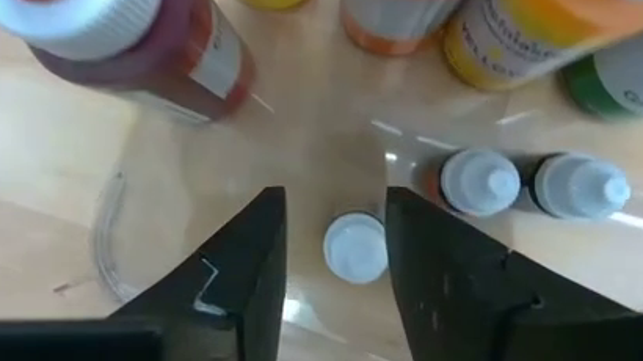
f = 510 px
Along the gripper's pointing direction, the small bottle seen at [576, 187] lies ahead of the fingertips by 1.7cm.
